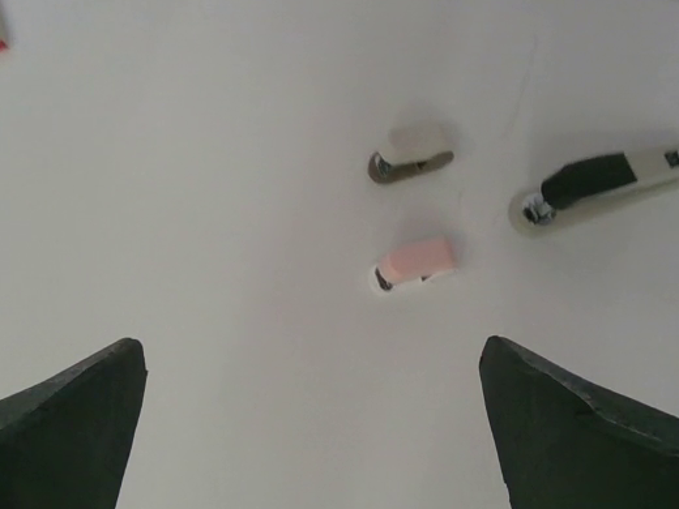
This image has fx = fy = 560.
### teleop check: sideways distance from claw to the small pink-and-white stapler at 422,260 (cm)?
Right: 7.5 cm.

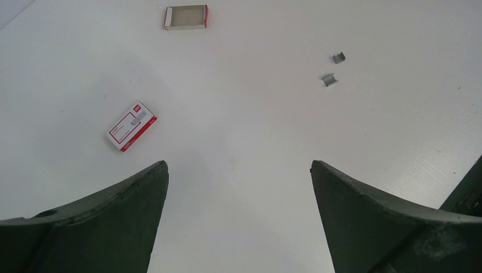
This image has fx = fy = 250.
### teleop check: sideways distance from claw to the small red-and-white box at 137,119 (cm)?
Left: 14.9 cm.

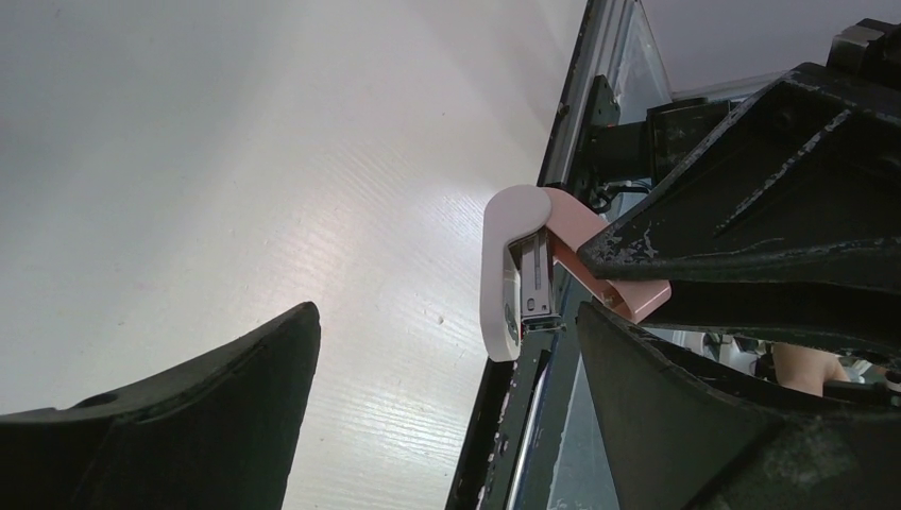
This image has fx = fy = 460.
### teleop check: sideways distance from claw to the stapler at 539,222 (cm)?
Right: 3.3 cm.

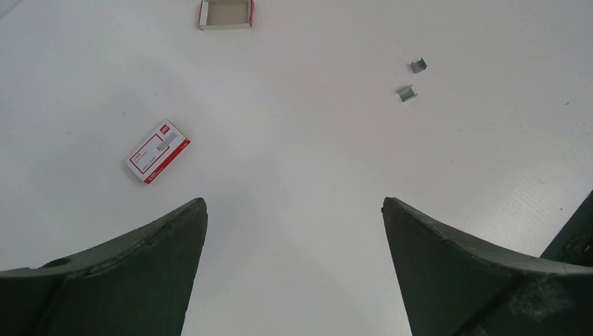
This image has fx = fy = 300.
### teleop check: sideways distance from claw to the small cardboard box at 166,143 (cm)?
Left: 14.9 cm.

